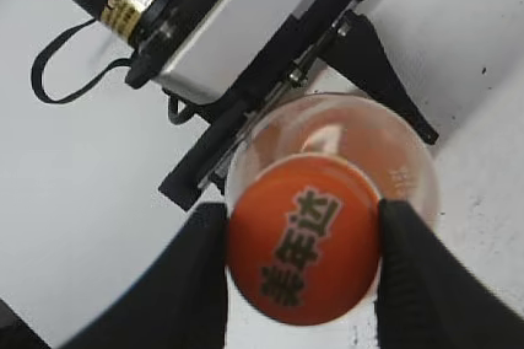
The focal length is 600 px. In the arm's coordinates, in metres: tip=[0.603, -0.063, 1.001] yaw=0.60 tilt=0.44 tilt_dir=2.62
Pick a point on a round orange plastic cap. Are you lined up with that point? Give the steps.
Round orange plastic cap: at (304, 242)
Where the gripper would land: (304, 252)
Gap right in the image: about 0.003 m
Gap up in the image: about 0.006 m
Image right, in the arm's axes = (cos(yaw), sin(yaw)) = (cos(0.60), sin(0.60)) = (0.825, 0.565)
Image up, in the arm's axes = (-sin(yaw), cos(yaw)) = (-0.565, 0.825)
Move = gap right * image right + gap up * image up = 0.003 * (0.825, 0.565) + 0.006 * (-0.565, 0.825) = (-0.001, 0.007) m
Goal = tip + move = (0.603, -0.063) + (-0.001, 0.007) = (0.602, -0.056) m
Length of the move = sqrt((-0.001)^2 + 0.007^2) = 0.007 m
Lined up (within 0.02 m)? 0.007 < 0.02, so yes
